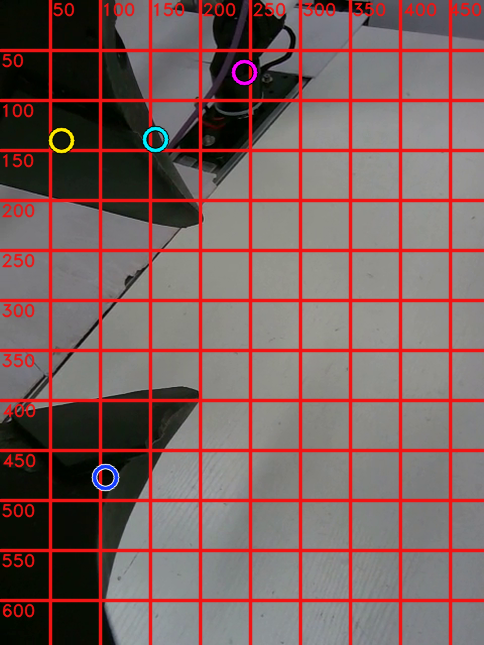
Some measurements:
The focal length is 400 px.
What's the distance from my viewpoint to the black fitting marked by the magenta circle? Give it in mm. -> 463 mm
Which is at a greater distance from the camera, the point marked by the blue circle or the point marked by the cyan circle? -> The point marked by the cyan circle
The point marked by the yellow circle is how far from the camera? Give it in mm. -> 81 mm
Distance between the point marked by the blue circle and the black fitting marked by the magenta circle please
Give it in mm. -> 511 mm
